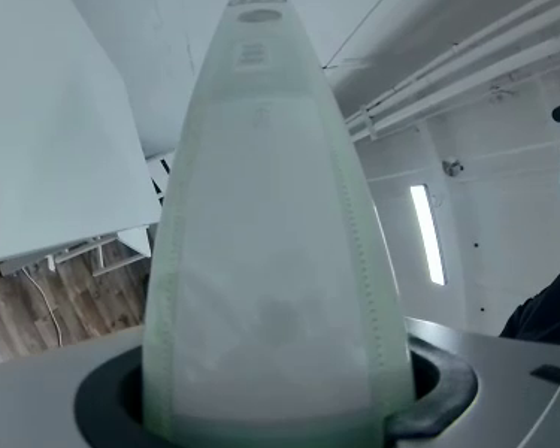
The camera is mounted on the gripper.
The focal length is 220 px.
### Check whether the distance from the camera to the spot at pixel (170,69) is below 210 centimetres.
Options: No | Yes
Yes

